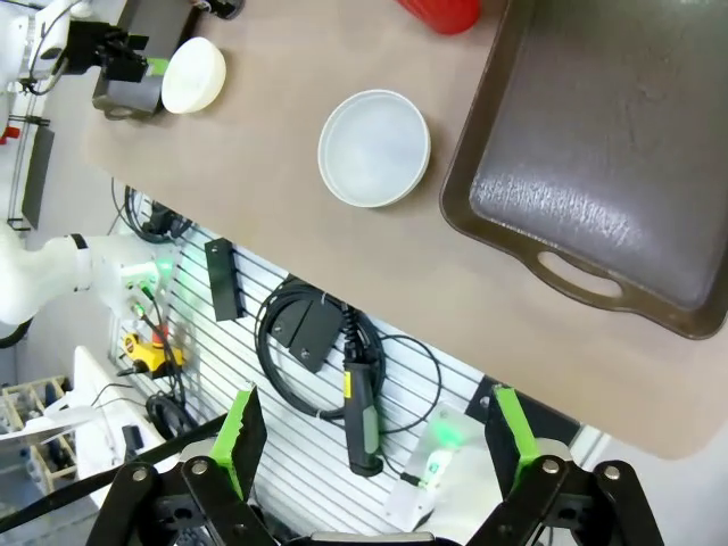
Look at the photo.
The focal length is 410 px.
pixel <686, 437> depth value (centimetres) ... 29.5
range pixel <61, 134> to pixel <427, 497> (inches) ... 127.1
